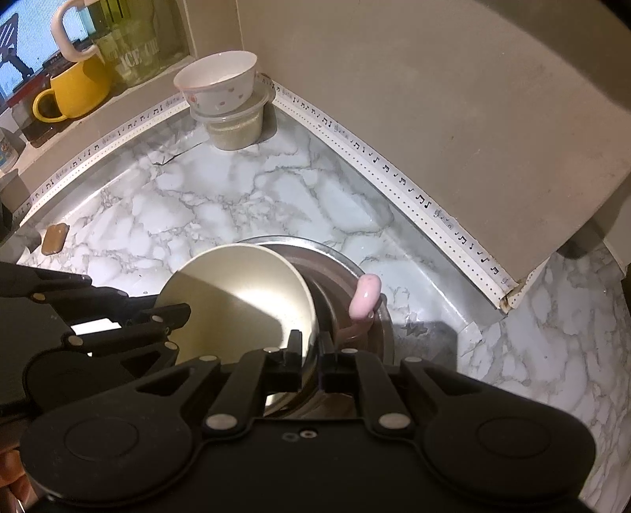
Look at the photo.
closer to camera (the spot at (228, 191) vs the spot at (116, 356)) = spot at (116, 356)
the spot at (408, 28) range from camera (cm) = 15.7
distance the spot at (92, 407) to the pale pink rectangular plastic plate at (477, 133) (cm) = Pale pink rectangular plastic plate not visible.
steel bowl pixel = (343, 276)
